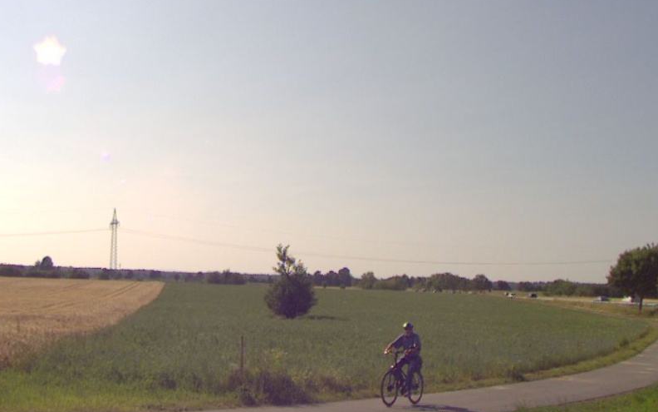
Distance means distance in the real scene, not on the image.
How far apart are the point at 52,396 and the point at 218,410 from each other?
2.98m

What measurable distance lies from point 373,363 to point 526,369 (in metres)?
8.29

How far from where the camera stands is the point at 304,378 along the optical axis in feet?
60.0

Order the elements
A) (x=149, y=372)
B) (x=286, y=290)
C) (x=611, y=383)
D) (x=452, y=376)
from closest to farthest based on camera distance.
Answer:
(x=149, y=372), (x=452, y=376), (x=611, y=383), (x=286, y=290)

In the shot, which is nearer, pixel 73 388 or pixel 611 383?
pixel 73 388

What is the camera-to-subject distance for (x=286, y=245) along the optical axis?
3006 inches

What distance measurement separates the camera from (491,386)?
77.7ft

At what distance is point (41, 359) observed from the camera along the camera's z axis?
723 inches

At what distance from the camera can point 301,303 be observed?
7500 cm

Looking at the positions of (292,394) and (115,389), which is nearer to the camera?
(115,389)

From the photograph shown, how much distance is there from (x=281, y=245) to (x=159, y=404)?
2466 inches

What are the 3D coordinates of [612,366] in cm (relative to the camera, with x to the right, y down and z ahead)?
(1140, 635, 3543)

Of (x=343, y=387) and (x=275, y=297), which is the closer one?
(x=343, y=387)

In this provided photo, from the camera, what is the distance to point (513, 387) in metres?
23.5

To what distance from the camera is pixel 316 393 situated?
17.3m

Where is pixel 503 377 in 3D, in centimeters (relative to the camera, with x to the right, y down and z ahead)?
(530, 511, 2620)

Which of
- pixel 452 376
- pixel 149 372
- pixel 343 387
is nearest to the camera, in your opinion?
pixel 149 372

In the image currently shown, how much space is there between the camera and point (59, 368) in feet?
57.5

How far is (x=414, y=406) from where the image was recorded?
55.5 ft

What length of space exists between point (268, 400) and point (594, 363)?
2319 centimetres

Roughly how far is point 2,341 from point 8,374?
3.71 m

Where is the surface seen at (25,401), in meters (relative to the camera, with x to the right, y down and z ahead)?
(-4.97, 3.08, 12.83)

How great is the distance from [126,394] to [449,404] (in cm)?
696
